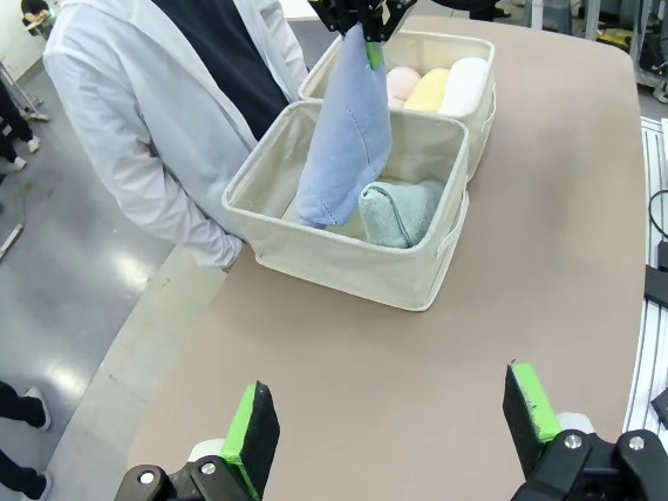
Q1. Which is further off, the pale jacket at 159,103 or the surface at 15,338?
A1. the surface at 15,338

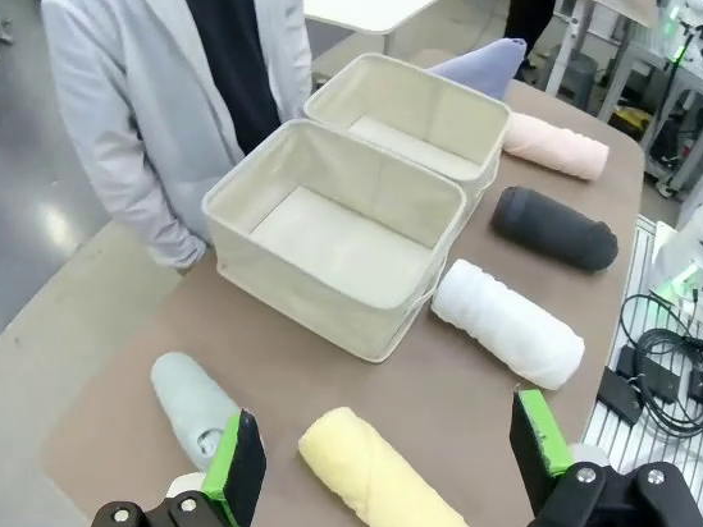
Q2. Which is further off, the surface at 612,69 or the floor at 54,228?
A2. the surface at 612,69

